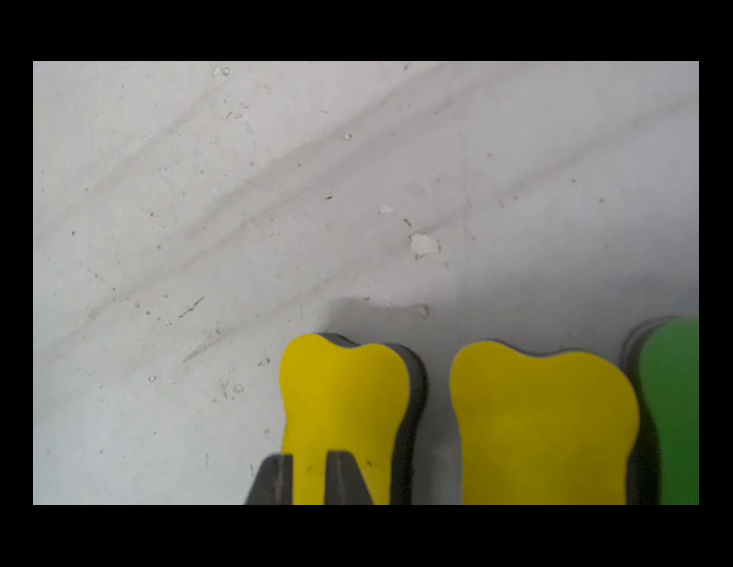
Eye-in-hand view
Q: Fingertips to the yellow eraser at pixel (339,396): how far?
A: 3 cm.
